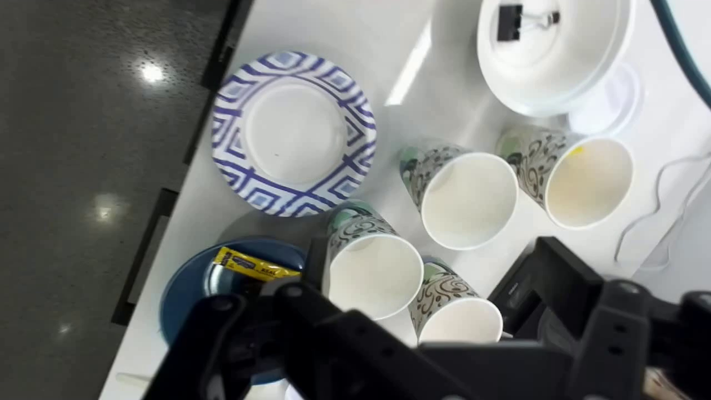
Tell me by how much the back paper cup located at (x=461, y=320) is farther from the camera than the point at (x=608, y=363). 0.330 m.
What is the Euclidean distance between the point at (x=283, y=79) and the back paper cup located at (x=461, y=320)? 0.293 m.
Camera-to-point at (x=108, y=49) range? 1.109 m.
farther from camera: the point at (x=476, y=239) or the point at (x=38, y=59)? The point at (x=38, y=59).
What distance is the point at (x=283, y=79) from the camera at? 0.379 m.
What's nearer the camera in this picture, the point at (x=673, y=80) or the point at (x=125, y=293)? The point at (x=673, y=80).
